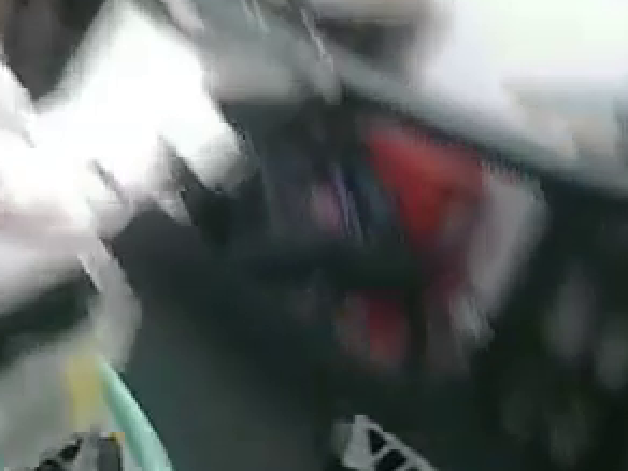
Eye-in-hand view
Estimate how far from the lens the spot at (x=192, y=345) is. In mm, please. 532 mm
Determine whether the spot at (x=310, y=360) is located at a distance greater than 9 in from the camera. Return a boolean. true
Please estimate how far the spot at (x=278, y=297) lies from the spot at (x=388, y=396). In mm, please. 103 mm
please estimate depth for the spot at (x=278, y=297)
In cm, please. 60.3 cm
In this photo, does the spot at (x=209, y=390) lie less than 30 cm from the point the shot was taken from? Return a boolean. false
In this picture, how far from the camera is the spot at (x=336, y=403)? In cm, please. 52.3 cm
